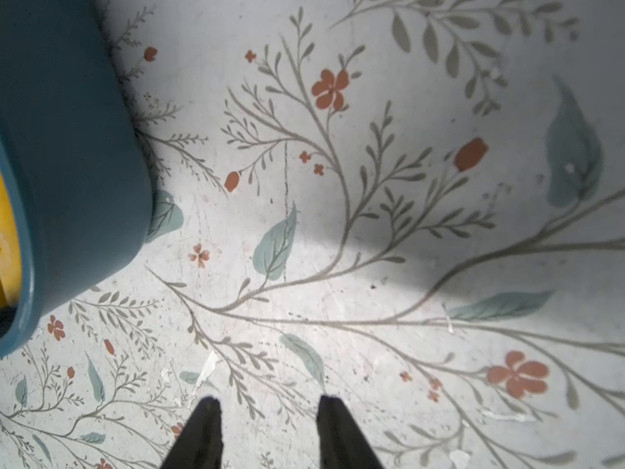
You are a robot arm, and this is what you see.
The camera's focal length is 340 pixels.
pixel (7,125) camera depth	9.0 cm
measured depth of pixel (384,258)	12.9 cm
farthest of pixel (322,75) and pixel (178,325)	pixel (178,325)
